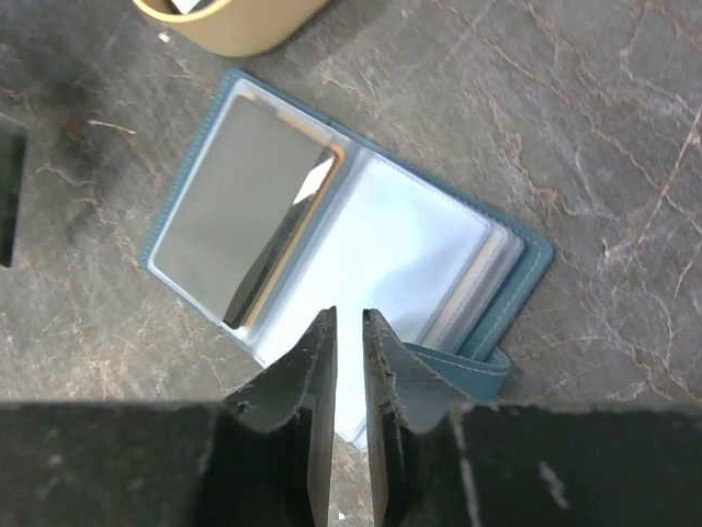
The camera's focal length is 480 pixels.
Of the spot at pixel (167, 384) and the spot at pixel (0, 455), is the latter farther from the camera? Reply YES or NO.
NO
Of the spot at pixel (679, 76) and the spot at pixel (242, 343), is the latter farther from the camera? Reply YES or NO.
YES
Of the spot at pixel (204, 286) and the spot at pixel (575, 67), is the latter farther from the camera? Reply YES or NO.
NO
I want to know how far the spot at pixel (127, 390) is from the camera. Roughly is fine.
0.24m
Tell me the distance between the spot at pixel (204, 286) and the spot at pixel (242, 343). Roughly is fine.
0.03m
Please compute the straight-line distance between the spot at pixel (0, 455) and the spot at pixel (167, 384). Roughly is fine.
0.21m
